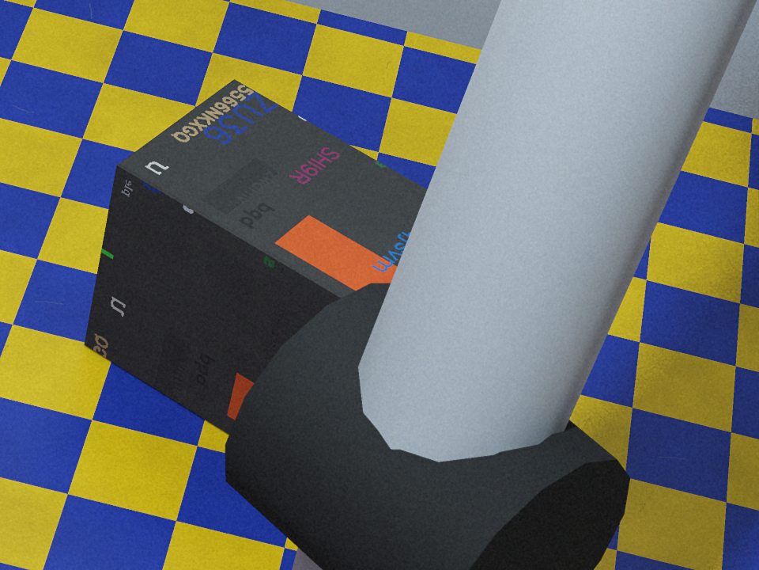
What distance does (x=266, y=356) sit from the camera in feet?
3.00

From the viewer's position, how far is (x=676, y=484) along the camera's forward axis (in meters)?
0.97

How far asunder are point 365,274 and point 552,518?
23.1 cm

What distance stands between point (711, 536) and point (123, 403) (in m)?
0.20

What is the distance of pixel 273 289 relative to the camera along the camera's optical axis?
89.9 centimetres

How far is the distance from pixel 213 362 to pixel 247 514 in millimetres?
51

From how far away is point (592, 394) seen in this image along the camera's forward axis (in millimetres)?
996

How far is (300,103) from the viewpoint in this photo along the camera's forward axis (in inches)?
42.83

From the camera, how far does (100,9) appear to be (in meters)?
1.11

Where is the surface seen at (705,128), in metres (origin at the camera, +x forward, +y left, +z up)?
(1.129, -0.130, 0.062)

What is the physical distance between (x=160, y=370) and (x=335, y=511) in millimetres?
277

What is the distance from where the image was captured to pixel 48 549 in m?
0.89

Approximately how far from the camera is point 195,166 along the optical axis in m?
0.92

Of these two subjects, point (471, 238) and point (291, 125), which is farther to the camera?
point (291, 125)

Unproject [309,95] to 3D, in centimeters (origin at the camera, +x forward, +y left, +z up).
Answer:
(109.3, 2.7, 7.3)

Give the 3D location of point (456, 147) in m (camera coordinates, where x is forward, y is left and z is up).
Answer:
(0.641, -0.017, 0.031)

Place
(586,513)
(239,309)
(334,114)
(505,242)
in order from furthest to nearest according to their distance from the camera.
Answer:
(334,114) → (239,309) → (586,513) → (505,242)

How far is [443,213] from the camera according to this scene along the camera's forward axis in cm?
64.4

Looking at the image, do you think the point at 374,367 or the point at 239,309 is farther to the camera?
the point at 239,309

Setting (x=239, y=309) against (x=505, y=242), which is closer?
(x=505, y=242)

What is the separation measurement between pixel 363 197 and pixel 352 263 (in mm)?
34

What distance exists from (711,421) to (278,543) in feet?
0.58

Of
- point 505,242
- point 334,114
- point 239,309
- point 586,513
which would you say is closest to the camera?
point 505,242
